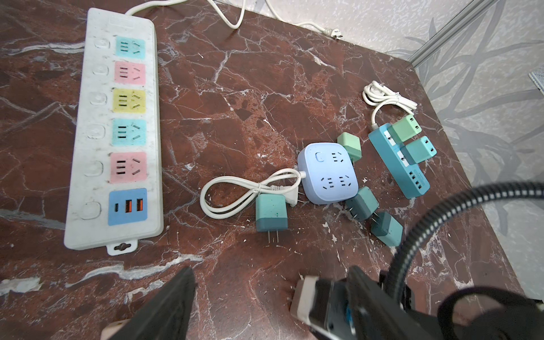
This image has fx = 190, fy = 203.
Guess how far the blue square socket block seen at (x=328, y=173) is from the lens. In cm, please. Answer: about 32.2 centimetres
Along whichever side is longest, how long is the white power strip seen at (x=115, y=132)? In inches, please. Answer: about 12.2 inches
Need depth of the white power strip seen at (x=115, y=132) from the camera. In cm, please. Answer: about 22.3 centimetres
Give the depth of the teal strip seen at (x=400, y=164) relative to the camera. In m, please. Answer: about 0.406 metres
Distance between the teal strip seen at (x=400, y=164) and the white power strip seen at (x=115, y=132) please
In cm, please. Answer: about 49.4 centimetres
